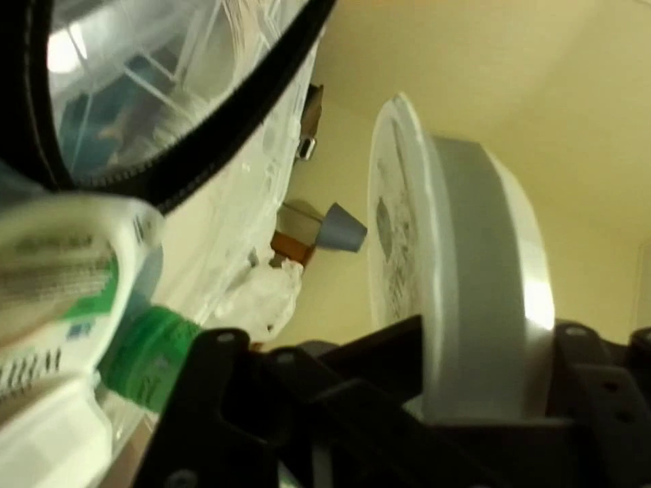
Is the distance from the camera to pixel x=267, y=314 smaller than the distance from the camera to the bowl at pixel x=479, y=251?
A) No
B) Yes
A

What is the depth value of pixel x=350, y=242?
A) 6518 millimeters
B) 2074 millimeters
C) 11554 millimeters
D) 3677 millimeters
B

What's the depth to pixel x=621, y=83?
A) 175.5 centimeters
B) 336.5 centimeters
A

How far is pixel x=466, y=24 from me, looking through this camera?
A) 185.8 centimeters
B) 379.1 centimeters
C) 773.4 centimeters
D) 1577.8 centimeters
A

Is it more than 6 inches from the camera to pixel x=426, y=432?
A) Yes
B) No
B

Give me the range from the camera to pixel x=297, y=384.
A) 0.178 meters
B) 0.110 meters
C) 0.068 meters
B

